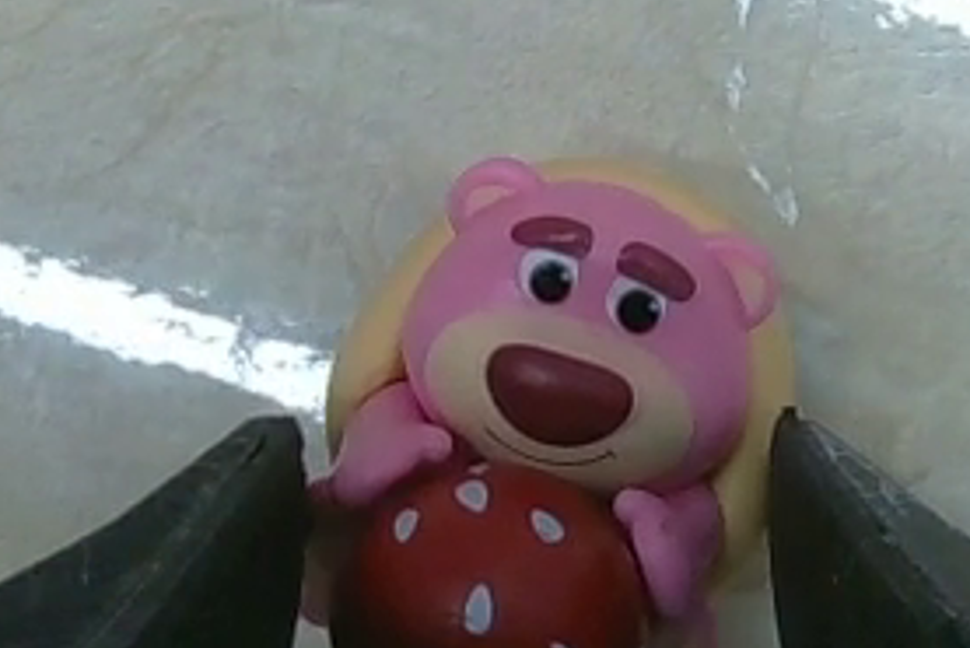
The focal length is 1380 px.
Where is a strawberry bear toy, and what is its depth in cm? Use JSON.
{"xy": [565, 380], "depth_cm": 13.2}
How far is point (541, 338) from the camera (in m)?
0.134
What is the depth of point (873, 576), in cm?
10.3
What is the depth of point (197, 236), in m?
0.176
